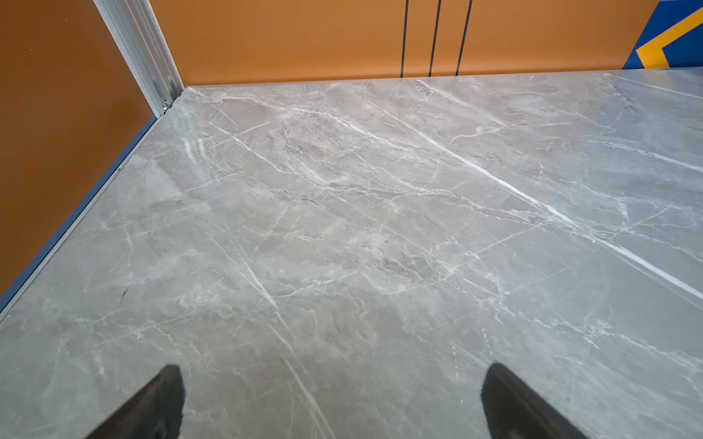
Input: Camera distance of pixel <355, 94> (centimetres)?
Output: 36.2 centimetres
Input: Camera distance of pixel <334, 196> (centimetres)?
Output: 25.7 centimetres
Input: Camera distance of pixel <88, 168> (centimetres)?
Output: 33.2 centimetres
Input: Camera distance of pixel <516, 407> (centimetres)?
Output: 8.2 centimetres
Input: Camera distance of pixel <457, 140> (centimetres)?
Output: 29.6 centimetres
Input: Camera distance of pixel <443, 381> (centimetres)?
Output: 16.8 centimetres
